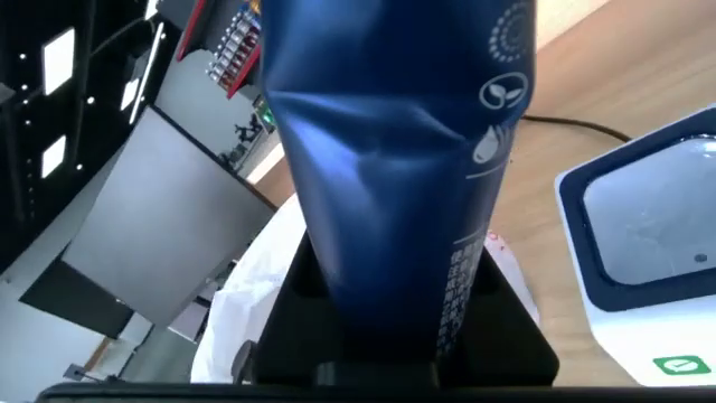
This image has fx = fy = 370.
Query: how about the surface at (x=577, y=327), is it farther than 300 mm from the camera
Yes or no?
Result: No.
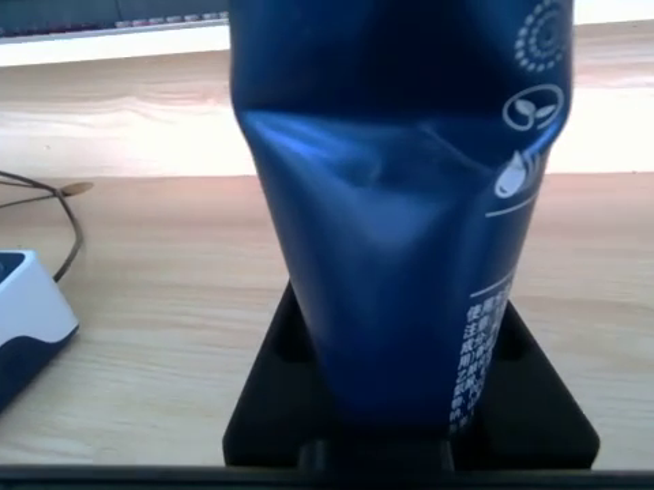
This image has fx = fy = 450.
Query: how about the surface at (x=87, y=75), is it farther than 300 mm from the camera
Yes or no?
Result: Yes.
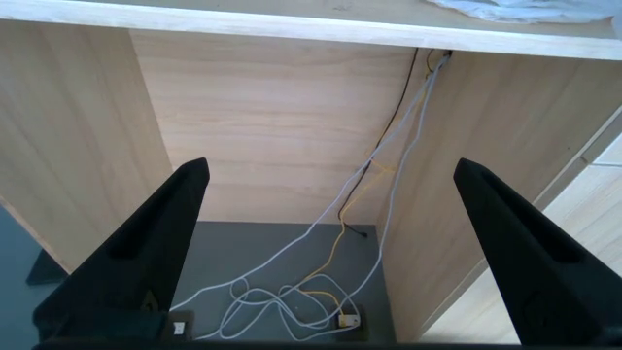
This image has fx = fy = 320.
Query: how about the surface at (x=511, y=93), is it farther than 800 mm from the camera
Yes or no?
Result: No.
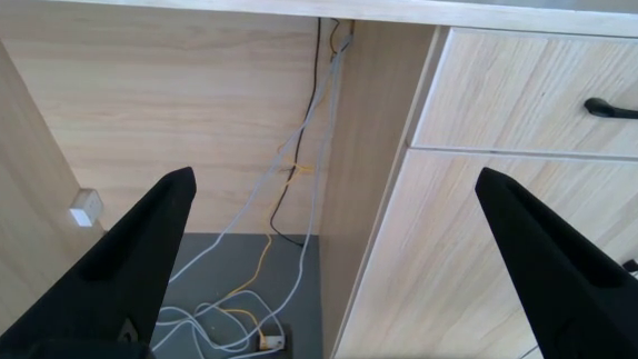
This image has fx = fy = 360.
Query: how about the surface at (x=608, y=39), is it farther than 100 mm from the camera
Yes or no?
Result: Yes.
